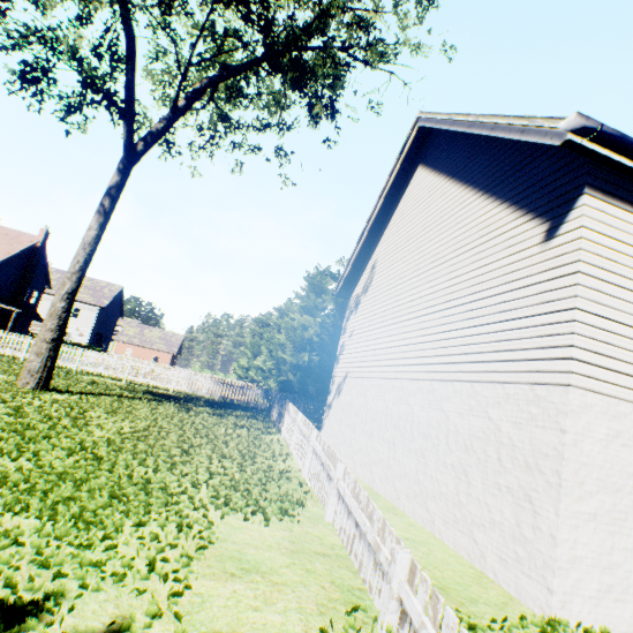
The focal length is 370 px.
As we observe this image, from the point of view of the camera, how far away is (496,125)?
6.72m

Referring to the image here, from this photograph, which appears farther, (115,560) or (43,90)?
(43,90)

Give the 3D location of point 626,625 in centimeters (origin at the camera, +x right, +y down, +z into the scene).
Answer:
(360, 358, 424)

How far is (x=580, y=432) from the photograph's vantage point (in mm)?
4467

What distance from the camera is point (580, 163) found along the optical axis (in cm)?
528

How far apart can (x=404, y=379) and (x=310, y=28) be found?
49.2 ft

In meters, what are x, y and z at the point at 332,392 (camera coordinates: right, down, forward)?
(0.61, 2.82, 13.68)

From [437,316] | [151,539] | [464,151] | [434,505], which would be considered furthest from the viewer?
[464,151]

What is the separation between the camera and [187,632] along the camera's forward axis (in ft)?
9.43

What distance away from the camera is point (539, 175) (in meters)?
6.04

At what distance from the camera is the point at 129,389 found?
18.3 m

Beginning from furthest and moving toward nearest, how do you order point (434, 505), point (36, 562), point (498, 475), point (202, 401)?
point (202, 401) → point (434, 505) → point (498, 475) → point (36, 562)

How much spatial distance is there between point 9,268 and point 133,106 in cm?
3256

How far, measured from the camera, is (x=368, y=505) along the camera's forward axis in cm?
441

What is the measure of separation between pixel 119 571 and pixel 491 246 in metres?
7.08

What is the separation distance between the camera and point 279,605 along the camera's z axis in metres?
3.29

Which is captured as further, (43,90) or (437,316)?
(43,90)

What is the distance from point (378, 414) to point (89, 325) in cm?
5337

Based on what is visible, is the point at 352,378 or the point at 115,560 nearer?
the point at 115,560

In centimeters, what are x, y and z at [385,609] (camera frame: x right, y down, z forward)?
(60, 252, 317)

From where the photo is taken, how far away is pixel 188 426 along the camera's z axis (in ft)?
36.3

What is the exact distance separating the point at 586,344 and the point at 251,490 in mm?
5520

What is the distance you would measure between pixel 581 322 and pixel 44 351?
13799 millimetres
